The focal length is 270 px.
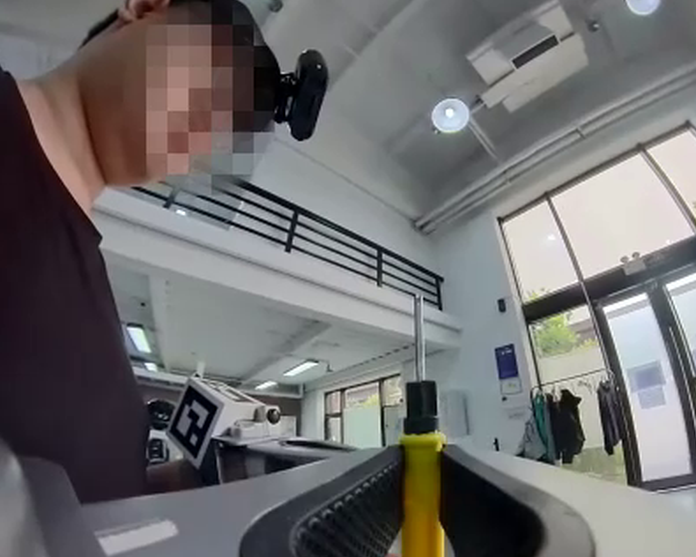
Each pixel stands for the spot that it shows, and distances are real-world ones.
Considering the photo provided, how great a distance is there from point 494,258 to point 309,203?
9.107ft

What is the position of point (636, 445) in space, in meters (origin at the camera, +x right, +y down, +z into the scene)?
(2.974, 1.727, 1.402)

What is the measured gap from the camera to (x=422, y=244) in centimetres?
467.4

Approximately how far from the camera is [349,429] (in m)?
5.770

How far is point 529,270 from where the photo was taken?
3.333 meters

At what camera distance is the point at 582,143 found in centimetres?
280.1

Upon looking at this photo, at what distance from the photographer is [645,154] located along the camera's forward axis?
7.161 ft

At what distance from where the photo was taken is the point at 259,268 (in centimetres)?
257.4

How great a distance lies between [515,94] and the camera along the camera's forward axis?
9.565 ft

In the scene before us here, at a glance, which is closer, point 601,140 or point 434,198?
point 601,140

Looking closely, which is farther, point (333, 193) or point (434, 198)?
point (434, 198)

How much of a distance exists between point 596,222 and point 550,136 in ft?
4.679

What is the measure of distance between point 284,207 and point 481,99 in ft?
9.889

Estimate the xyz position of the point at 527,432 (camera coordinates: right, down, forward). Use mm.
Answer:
(1989, 1763, 2258)

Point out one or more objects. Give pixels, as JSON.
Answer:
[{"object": "screwdriver", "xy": [422, 527]}]

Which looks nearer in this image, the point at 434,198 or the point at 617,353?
the point at 617,353

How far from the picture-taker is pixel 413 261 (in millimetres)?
4281

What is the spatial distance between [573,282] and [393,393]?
3806mm
